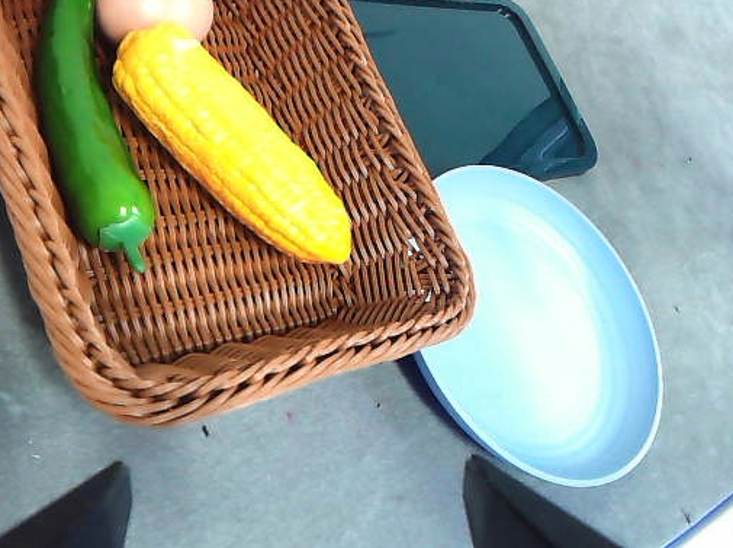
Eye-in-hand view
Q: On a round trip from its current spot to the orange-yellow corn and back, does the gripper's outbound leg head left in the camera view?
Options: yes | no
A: yes
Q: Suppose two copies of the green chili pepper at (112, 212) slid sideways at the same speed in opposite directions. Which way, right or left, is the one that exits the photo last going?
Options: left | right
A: right
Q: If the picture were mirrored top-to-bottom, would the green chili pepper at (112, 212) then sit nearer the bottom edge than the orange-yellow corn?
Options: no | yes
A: no
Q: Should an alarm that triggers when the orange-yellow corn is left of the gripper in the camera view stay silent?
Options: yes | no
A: no
